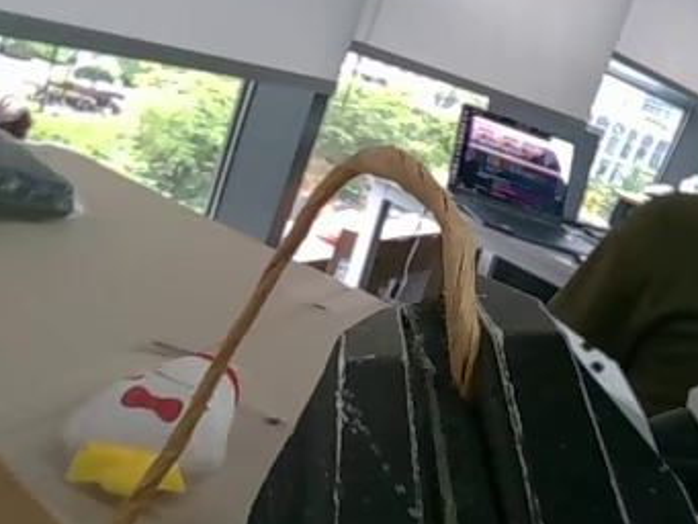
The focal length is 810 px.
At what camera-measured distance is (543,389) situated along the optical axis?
0.220 feet

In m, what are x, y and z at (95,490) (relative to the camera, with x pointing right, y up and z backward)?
(-0.115, -0.104, -0.368)

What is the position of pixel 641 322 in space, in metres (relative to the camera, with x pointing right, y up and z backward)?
(0.335, -0.070, -0.925)

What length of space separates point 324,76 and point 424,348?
1.572 metres

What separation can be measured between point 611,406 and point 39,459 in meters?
0.360

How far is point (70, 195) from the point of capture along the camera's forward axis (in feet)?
2.248

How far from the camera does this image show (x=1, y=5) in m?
0.978

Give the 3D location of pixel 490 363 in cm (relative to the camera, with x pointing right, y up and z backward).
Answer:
(1.2, -0.9, -7.0)

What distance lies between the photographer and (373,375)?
7.2 cm

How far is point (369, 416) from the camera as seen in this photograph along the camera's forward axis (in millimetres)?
67

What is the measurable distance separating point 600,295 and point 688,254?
0.108 m

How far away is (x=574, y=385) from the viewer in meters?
0.068

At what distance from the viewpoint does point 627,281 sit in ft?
3.078

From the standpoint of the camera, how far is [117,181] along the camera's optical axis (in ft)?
2.697

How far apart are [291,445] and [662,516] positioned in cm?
2.9

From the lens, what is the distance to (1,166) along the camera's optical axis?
631 millimetres
